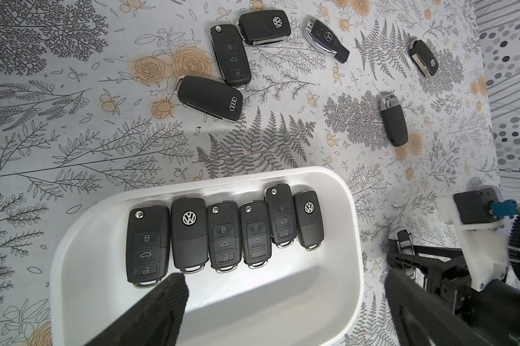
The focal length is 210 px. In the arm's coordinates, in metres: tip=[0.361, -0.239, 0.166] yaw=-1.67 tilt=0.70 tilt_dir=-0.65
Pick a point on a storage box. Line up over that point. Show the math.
Storage box: pixel (347, 232)
Spot straight below the gripper: (230, 228)
Error right in the picture ≈ 0.124 m
Error up in the picture ≈ -0.008 m
Picture right, in the arm's axes = (cos(yaw), sin(yaw)) = (cos(-1.67), sin(-1.67)) = (-0.099, -0.995)
Picture up, in the arm's axes = (-sin(yaw), cos(yaw)) = (0.995, -0.099)
Move = error right × picture right + error up × picture up = 0.124 × (-0.099, -0.995) + (-0.008) × (0.995, -0.099) = (-0.020, -0.123) m
Goal = tip + move = (0.361, -0.239) + (-0.020, -0.123) = (0.341, -0.362) m
Distance to move = √((-0.020)² + (-0.123)²) = 0.125 m
Lined up before moving (within 0.02 m)? 0.125 ≥ 0.02, so no
